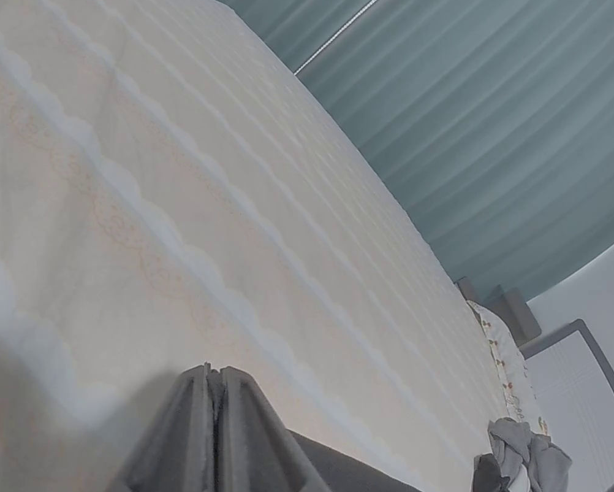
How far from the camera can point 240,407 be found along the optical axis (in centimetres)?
7.7

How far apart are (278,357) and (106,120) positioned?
0.492 feet

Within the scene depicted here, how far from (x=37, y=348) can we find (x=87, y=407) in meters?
0.022

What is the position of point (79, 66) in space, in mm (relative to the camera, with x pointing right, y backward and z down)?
(-124, -131, -103)

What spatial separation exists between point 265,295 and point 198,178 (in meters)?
0.079

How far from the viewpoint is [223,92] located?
29.8cm

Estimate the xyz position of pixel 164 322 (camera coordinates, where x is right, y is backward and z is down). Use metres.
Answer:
(-0.051, -0.109, 0.030)

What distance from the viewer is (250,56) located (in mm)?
564

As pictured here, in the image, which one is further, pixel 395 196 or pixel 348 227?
pixel 395 196

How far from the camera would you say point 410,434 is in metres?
0.243

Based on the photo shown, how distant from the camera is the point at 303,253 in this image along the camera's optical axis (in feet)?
0.797

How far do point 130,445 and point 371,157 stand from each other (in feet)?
4.592

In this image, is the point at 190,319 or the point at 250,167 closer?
the point at 190,319

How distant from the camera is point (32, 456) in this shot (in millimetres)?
51

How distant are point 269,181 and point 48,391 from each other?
223 millimetres

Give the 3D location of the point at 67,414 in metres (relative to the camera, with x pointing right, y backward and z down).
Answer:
(-0.061, -0.064, 0.048)

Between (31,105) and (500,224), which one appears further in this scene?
(500,224)

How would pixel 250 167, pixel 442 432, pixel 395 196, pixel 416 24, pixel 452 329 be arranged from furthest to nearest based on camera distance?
1. pixel 395 196
2. pixel 416 24
3. pixel 452 329
4. pixel 442 432
5. pixel 250 167

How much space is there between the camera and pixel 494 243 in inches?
60.87

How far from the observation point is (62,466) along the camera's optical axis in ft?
0.186

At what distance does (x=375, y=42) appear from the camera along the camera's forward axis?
1.122 meters

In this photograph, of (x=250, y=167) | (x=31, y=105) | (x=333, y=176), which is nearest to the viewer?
(x=31, y=105)

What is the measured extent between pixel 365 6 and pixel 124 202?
1329 millimetres
